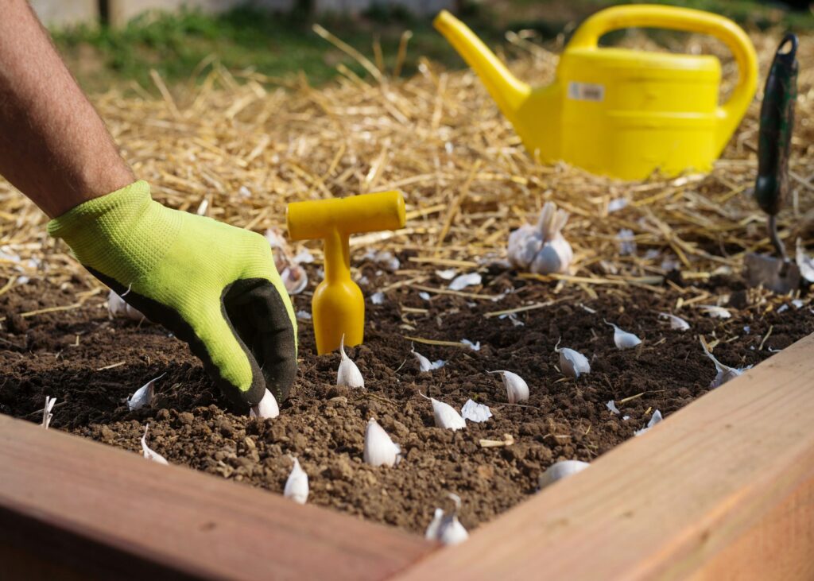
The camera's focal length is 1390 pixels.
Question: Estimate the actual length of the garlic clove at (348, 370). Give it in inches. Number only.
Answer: 1.4

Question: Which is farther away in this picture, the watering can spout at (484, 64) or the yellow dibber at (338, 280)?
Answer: watering can spout

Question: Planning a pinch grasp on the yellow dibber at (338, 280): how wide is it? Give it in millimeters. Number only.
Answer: 82

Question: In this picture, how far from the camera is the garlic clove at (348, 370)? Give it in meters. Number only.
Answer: 0.972

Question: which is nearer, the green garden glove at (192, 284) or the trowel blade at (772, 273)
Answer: green garden glove

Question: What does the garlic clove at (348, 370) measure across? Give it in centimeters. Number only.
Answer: 1.6

